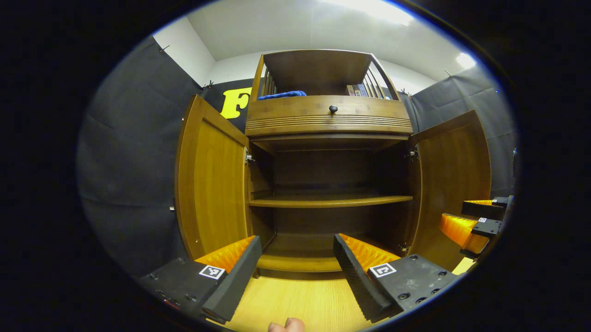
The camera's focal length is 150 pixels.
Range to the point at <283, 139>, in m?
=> It's roughly 0.470 m from the lens.
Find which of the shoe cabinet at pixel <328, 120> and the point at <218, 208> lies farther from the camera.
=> the shoe cabinet at pixel <328, 120>
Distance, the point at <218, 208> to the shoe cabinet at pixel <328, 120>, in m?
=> approx 0.406 m
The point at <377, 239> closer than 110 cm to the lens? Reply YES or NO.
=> YES
